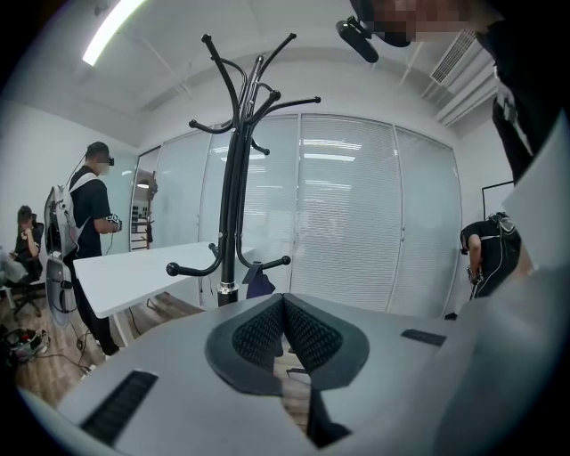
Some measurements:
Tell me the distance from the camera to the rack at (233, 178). Seen from the camera, the rack at (233, 178) lies at a depth of 26.2 centimetres.
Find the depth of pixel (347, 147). Relative to the camera, pixel (347, 147) sits at a depth of 111.0 centimetres.
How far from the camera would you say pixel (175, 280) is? The z-distance from the camera to pixel (175, 280) is 38.3 centimetres.
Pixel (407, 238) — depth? The z-distance from the camera to pixel (407, 238) is 102.1 centimetres.
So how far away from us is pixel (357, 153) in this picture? The distance from the camera to pixel (357, 153) is 109.7 centimetres.
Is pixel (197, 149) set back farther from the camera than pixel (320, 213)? Yes
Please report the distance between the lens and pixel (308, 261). Relative to the camera, pixel (308, 261) sits at a depth of 118.9 centimetres.
